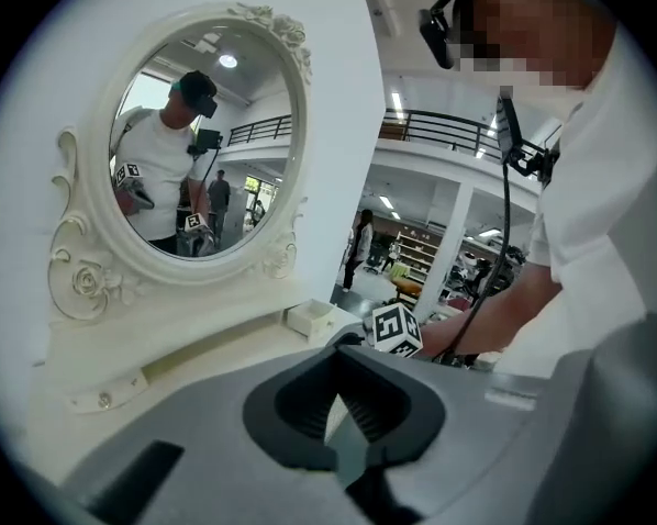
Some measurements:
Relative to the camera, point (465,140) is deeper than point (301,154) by 1.78 meters.
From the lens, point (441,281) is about 2.41 meters away.
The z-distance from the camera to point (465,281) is 2.36 meters.
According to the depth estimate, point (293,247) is 0.61 meters from the camera.
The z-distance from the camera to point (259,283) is 0.54 meters.
